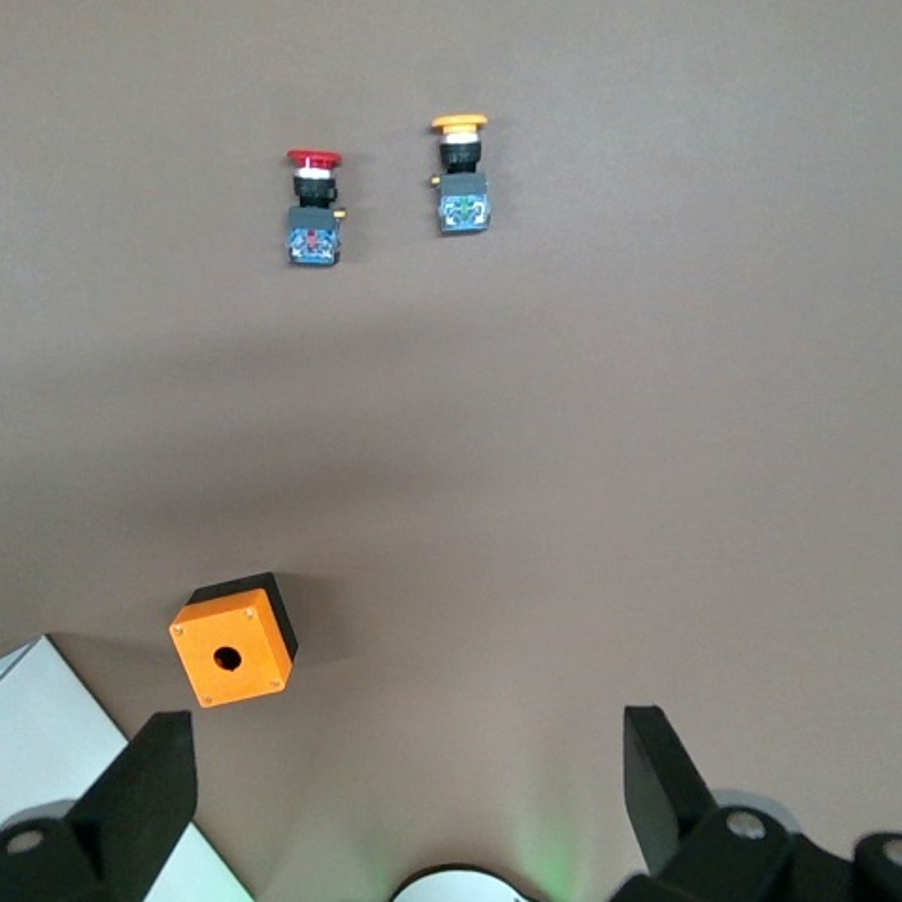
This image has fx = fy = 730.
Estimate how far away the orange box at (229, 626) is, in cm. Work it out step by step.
Real size ≈ 9.8 cm
Edges: (216, 585), (254, 698)
Size in pixels = √((254 − 216)² + (698 − 585)²) = 119 px
Depth = focal length × real size / size in pixels = 730 × 9.8 / 119 = 60.1 cm
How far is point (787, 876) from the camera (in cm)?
9.7
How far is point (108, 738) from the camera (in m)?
0.64
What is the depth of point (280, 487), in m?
0.60
